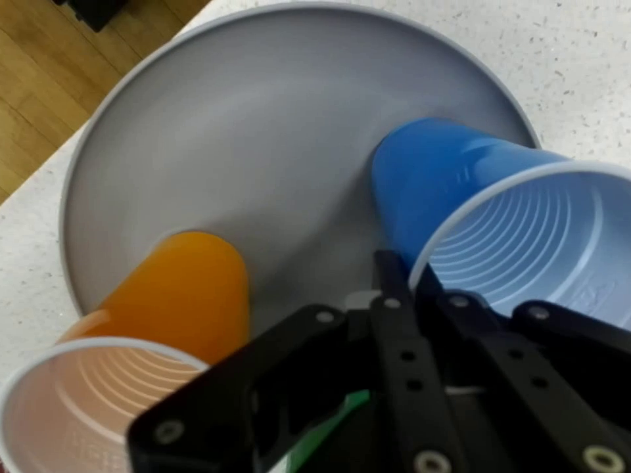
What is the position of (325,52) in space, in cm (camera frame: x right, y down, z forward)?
(0.5, -8.7, 22.6)

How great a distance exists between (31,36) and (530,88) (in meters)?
1.08

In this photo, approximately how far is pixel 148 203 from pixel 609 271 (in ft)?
0.70

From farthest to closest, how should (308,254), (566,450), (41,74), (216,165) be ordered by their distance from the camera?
(41,74), (308,254), (216,165), (566,450)

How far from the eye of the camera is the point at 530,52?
238mm

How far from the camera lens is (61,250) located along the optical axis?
0.809 ft

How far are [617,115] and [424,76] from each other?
0.363 ft

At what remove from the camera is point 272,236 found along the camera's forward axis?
26.9 centimetres

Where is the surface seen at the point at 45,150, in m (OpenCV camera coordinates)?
(-0.620, -0.199, 1.096)

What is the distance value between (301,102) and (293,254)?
8.6 centimetres

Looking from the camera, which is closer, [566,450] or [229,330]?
[566,450]

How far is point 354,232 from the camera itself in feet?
0.89

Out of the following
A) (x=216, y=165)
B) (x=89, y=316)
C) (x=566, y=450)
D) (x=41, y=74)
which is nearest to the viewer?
(x=566, y=450)

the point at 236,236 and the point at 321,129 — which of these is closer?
the point at 321,129

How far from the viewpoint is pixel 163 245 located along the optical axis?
0.26m

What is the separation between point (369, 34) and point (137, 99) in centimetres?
11.3

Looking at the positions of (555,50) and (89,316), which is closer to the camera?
(89,316)

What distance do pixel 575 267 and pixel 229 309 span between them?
142mm

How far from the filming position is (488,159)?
0.498 feet

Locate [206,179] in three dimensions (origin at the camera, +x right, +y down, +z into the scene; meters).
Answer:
(-0.058, -0.030, 0.253)

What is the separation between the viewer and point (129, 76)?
216 millimetres

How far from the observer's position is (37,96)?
3.424 feet

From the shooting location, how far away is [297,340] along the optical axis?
11.0 centimetres
